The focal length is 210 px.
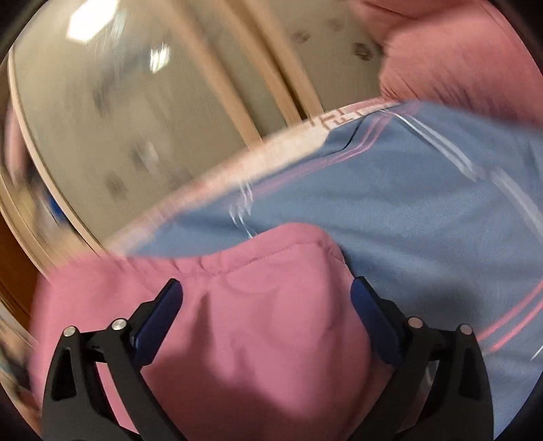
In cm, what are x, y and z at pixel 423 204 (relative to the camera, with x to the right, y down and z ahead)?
(12.1, -1.4, 13.1)

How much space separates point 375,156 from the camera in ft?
0.693

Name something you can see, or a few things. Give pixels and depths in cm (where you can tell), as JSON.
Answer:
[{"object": "sheet", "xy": [407, 220], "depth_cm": 12.7}, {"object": "rumpled pink quilt", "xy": [458, 58]}]

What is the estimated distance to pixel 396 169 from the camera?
0.179m

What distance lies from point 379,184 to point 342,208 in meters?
0.047

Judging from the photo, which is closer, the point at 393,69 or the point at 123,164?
the point at 393,69

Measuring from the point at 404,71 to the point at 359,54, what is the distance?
11.74 inches

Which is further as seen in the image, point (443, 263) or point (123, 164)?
point (123, 164)

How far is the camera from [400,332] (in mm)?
62

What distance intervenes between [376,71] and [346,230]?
2.374ft

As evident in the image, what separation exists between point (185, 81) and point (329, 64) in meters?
0.443

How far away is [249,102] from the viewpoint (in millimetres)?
559

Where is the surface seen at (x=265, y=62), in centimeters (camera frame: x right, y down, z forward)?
(-1.0, -48.3, 49.7)

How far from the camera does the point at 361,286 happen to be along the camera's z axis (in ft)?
0.320

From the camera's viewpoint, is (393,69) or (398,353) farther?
(393,69)

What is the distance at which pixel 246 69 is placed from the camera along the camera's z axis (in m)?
0.504

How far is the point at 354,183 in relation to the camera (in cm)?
19.2

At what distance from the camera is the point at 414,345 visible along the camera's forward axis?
0.170 ft
